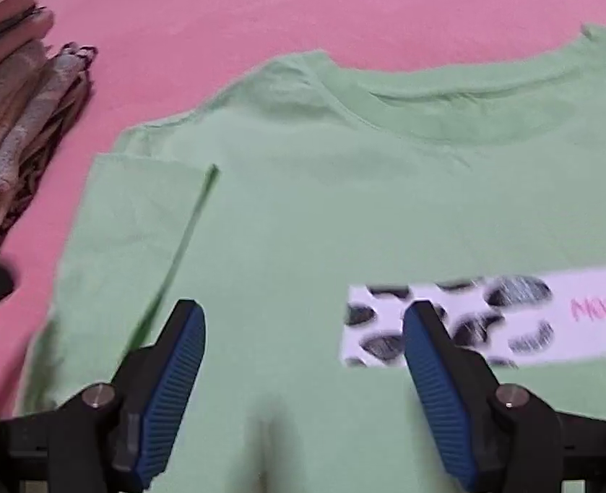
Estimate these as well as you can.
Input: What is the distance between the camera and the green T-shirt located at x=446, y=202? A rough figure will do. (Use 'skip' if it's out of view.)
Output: The camera's distance to the green T-shirt located at x=446, y=202 comes out to 19 cm.
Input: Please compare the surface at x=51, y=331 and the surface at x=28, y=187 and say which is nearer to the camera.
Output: In this photo, of the surface at x=51, y=331 and the surface at x=28, y=187, the one closer to the camera is the surface at x=51, y=331.
